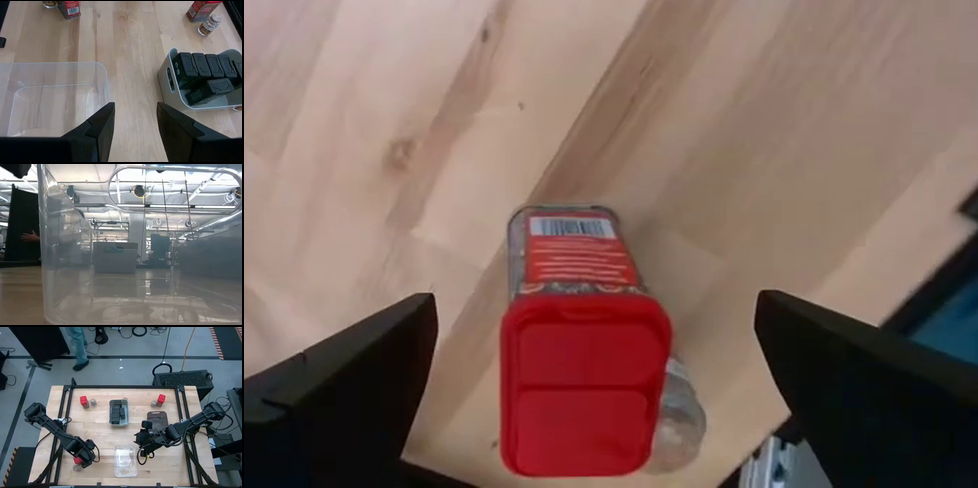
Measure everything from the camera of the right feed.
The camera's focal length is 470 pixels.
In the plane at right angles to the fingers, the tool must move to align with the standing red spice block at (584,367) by 0.0 centimeters to the left and 2.2 centimeters down.
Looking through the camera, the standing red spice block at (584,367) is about 12.7 centimeters away.
